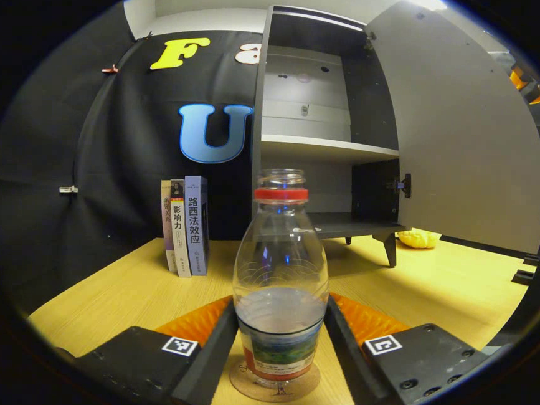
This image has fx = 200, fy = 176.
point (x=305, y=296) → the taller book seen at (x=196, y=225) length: 37.5 centimetres
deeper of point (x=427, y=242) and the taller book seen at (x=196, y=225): point (x=427, y=242)
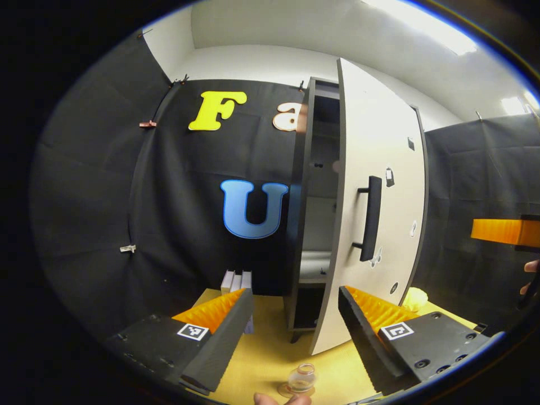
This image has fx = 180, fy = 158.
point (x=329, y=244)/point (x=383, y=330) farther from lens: point (x=329, y=244)
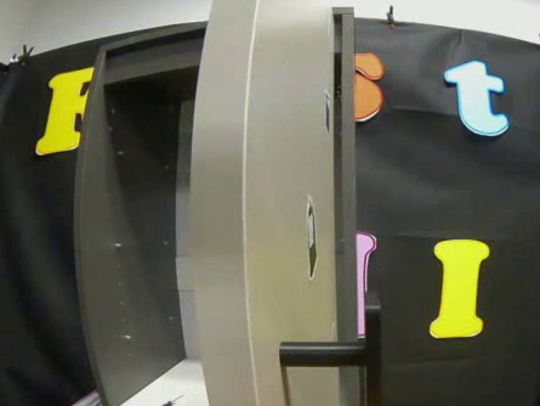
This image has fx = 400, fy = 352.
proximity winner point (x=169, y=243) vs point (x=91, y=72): point (x=169, y=243)
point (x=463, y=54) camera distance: 103.6 centimetres
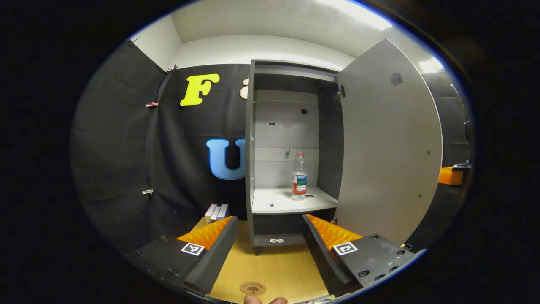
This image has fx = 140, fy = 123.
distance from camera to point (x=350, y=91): 37.3 centimetres
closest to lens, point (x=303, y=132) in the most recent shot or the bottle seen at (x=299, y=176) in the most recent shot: the bottle seen at (x=299, y=176) in the most recent shot
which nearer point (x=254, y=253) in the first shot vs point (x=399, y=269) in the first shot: point (x=254, y=253) in the first shot
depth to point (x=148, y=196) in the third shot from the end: 79.7 centimetres
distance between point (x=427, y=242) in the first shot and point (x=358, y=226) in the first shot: 39.5 centimetres
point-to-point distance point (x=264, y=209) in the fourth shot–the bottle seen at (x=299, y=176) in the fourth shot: 20.3 centimetres
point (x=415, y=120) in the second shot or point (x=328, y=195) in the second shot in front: point (x=415, y=120) in the second shot
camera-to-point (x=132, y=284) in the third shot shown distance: 59.8 centimetres
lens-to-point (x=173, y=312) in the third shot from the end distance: 81.7 centimetres
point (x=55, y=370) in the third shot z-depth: 89.3 centimetres
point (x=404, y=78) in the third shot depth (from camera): 103.5 centimetres
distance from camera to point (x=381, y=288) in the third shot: 97.3 centimetres
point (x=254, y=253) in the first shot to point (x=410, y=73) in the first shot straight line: 57.4 centimetres
